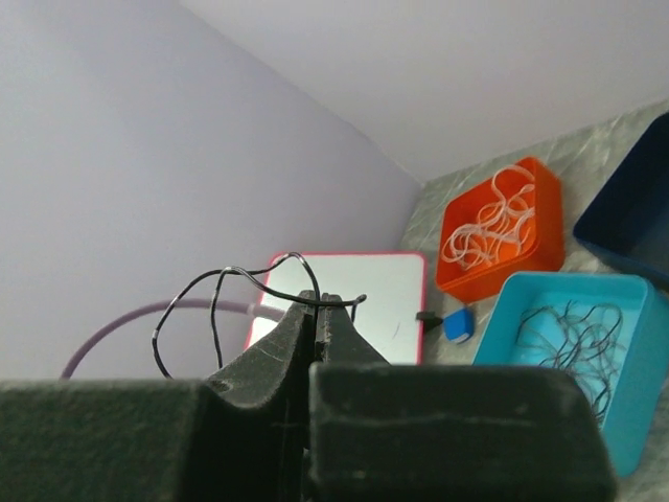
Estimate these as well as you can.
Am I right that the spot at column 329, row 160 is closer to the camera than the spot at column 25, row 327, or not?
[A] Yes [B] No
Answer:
B
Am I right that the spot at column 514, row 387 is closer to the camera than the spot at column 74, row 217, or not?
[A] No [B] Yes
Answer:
B
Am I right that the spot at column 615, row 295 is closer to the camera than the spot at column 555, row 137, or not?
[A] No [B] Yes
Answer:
B
